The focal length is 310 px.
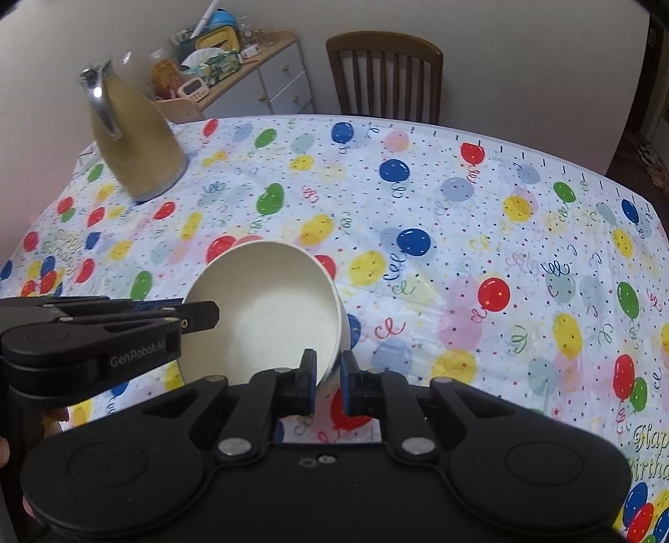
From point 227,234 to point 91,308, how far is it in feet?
0.84

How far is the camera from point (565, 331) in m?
0.25

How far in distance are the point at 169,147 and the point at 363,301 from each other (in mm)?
439

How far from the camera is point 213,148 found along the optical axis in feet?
1.73

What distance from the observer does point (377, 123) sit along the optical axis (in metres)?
0.46

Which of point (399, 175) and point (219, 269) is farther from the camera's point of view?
point (399, 175)

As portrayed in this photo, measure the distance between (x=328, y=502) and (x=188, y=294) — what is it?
163mm

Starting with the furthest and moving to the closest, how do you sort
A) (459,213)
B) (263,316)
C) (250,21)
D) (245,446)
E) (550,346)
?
(250,21) > (459,213) > (550,346) > (263,316) > (245,446)

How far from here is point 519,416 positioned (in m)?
0.06

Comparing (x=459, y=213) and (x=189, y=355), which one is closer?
(x=189, y=355)

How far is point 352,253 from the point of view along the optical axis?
1.121 feet

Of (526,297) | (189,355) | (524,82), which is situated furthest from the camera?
(524,82)

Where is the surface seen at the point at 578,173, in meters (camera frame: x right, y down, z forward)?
(0.402, -0.178, 0.355)

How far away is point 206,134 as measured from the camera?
1.798 feet

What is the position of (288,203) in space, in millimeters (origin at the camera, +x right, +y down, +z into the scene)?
(-53, -106, 399)

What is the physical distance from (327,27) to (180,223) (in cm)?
93.9

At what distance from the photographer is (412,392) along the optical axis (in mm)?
85

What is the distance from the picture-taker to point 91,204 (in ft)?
1.61

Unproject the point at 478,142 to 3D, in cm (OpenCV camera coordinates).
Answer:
(23.5, -22.1, 41.0)

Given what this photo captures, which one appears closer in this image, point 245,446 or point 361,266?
point 245,446

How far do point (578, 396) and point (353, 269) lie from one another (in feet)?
0.90

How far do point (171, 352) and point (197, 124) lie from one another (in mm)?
619

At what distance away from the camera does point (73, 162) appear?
60.0 cm
